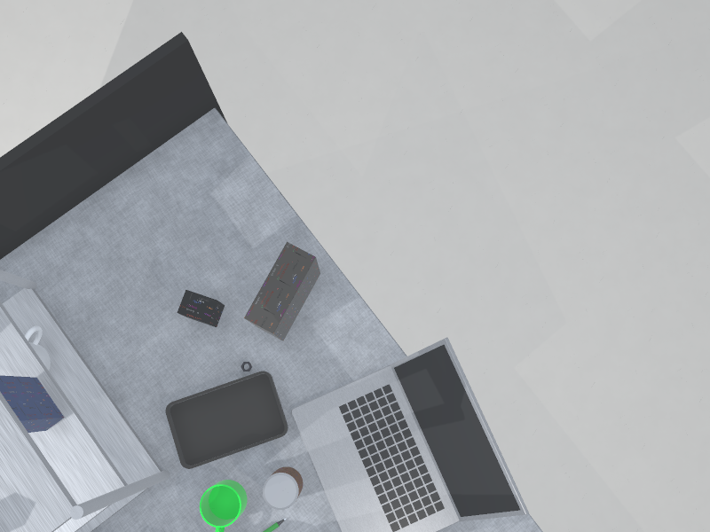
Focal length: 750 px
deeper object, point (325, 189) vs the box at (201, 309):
Point (325, 189).
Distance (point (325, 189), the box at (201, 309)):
0.8 metres.
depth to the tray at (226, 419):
1.5 metres.
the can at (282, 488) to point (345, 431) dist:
0.2 metres.
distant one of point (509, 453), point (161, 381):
Point (509, 453).
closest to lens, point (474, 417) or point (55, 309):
Point (474, 417).
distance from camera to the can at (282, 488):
1.4 metres.
